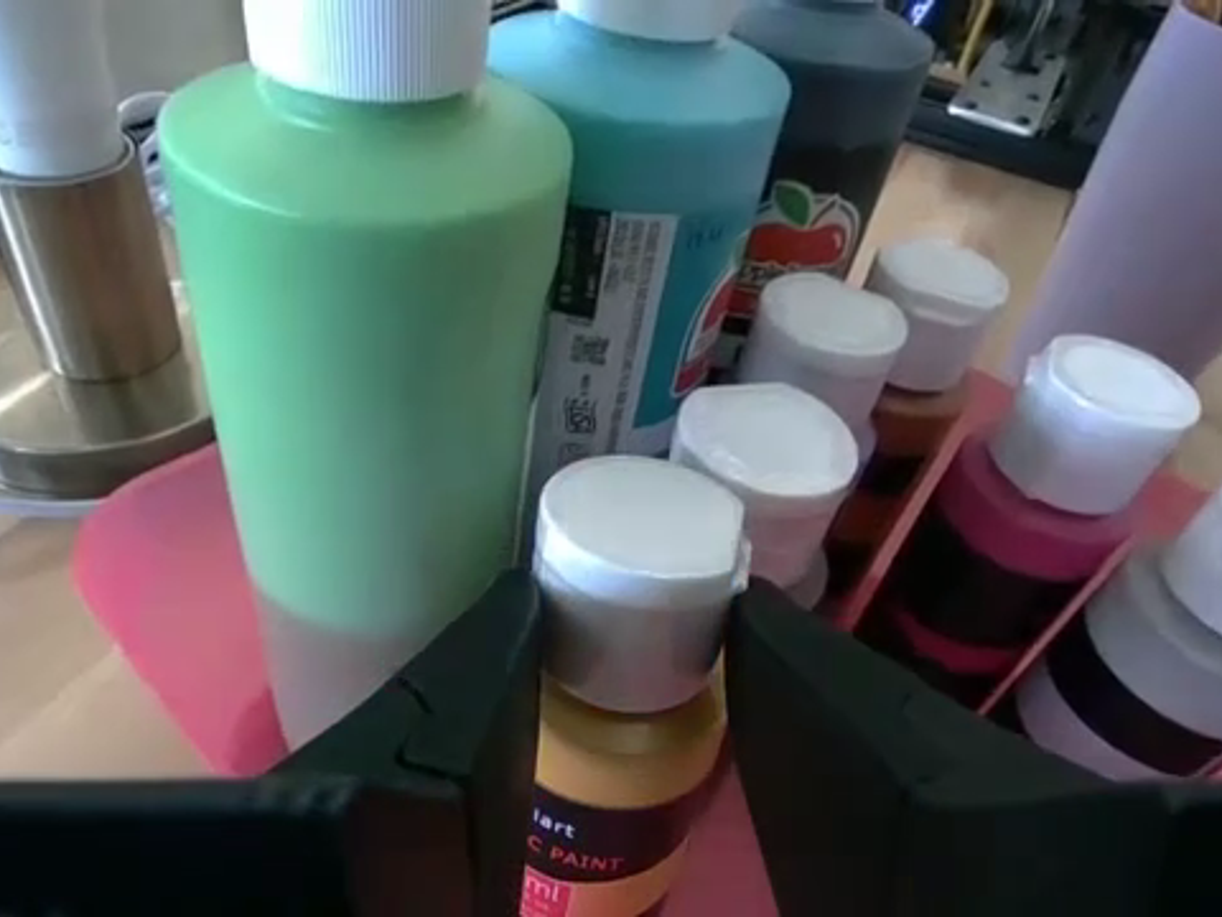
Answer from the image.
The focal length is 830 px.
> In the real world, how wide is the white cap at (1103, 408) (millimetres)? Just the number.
26
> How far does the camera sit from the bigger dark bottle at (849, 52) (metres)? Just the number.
0.144
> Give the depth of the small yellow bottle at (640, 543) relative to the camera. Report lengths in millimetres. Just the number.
94
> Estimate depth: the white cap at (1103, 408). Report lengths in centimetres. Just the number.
13.7
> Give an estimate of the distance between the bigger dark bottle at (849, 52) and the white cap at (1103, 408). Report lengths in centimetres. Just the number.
7.5
